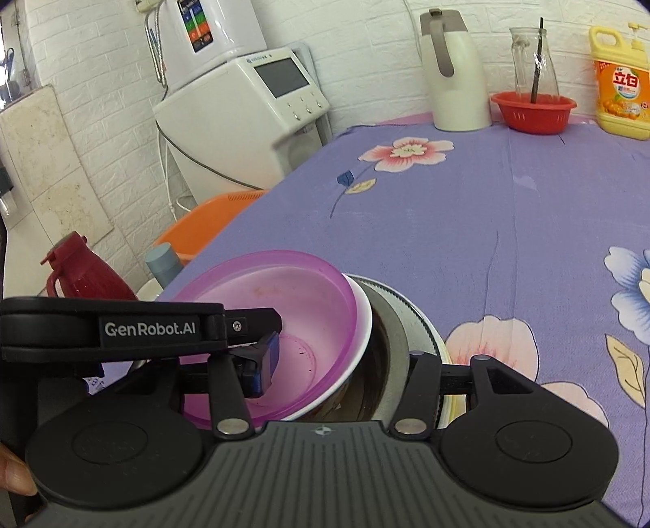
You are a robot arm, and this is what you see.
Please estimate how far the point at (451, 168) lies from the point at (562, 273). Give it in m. approx. 0.245 m
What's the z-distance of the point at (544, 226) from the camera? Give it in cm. approx. 23.8 cm
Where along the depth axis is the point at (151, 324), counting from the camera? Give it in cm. approx. 7.1 cm
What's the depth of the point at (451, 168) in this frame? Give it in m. approx. 0.389 m
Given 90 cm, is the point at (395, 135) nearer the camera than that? yep
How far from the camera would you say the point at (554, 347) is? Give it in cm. approx. 14.9 cm
